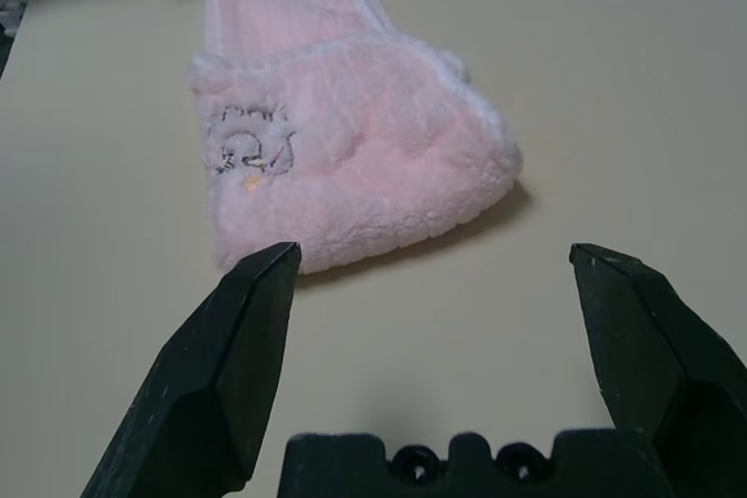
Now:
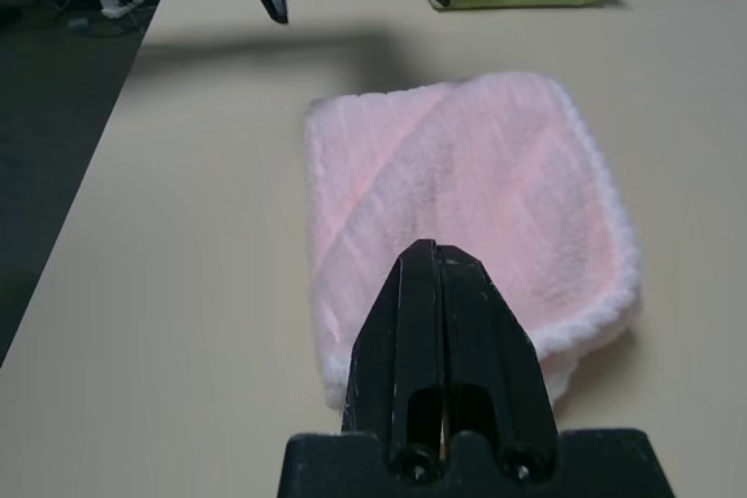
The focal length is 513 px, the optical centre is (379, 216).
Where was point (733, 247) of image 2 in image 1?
[509, 38]
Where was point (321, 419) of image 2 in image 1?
[165, 188]
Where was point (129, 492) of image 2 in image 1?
[15, 252]
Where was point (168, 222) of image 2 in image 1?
[38, 98]
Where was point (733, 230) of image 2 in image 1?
[512, 28]
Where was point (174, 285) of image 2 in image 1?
[46, 134]
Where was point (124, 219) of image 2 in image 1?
out of view
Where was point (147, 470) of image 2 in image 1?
[29, 238]
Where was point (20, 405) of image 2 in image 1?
out of view
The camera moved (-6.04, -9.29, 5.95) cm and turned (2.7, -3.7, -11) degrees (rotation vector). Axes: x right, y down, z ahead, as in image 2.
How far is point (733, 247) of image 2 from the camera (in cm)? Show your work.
Match in image 1: (509, 38)
Lens distortion: small
Corrected for the turn = (509, 38) rotated by (-2.7, 3.7, 11) degrees = (572, 92)
Shift in x = 572 − 733 = -161 px
Pixels from centre = 572 − 379 = 193 px
Depth = (focal length × move right − pixels from centre × move ahead) ÷ shift = (513 × (-6.04) − 193 × 5.95) ÷ (-161) = (-3098.52 − 1148.35) ÷ (-161) = -4246.87 ÷ (-161) = 26.4 cm
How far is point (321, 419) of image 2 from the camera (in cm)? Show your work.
Match in image 1: (165, 188)
Lens distortion: small
Corrected for the turn = (165, 188) rotated by (-2.7, 3.7, 11) degrees = (210, 176)
Shift in y = 176 − 419 = -243 px
Pixels from centre = 176 − 216 = -40 px
Depth = (focal length × move down − pixels from centre × move ahead) ÷ shift = (513 × (-9.29) − (-40) × 5.95) ÷ (-243) = (-4765.77 − (-238)) ÷ (-243) = -4527.77 ÷ (-243) = 18.6 cm
